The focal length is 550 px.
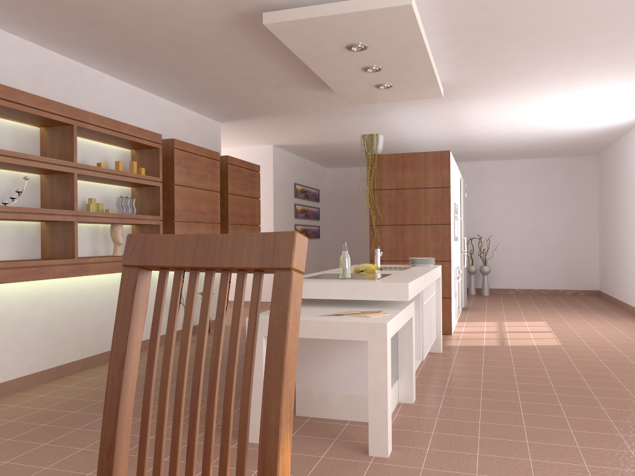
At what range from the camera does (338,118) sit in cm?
661

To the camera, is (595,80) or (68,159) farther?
(595,80)

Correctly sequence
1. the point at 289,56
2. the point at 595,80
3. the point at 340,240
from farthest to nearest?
the point at 340,240, the point at 595,80, the point at 289,56

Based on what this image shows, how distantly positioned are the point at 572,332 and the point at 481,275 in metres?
4.36

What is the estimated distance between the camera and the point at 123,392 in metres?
0.88

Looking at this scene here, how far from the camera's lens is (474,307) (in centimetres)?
834

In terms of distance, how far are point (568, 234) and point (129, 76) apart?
26.6 ft

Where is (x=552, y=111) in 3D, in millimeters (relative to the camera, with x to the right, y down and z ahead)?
(2697, -1457, 6319)

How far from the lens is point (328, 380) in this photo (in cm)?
321

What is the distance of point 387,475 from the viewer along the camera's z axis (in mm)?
2439

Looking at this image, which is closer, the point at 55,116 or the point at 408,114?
the point at 55,116

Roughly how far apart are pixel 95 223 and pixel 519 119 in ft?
16.6

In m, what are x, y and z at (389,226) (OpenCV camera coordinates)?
(0.81, -0.13, 6.14)

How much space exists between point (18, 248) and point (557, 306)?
24.1 ft

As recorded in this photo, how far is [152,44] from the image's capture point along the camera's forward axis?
4052 mm

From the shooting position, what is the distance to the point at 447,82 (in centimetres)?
510

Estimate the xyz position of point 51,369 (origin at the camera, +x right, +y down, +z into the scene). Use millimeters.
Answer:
(-1999, 989, 4127)

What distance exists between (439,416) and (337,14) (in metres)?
2.43

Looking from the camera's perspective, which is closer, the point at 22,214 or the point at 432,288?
the point at 22,214

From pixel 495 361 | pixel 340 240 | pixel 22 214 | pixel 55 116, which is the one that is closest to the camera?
pixel 22 214

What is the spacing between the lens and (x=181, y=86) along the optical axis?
16.9 ft

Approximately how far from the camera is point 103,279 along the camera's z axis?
185 inches

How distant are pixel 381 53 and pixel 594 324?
457 cm
